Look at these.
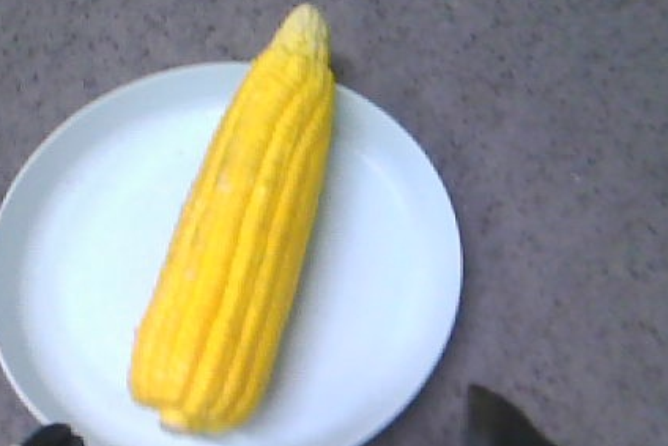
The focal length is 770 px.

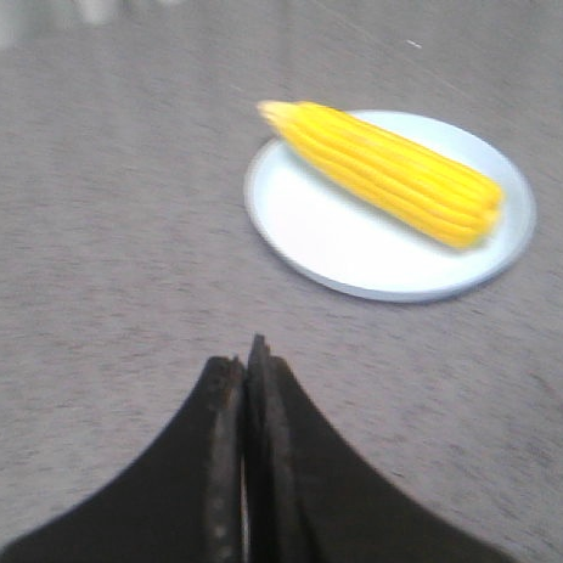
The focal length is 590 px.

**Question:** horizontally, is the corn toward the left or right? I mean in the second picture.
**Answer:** Right.

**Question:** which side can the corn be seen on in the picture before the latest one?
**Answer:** Left.

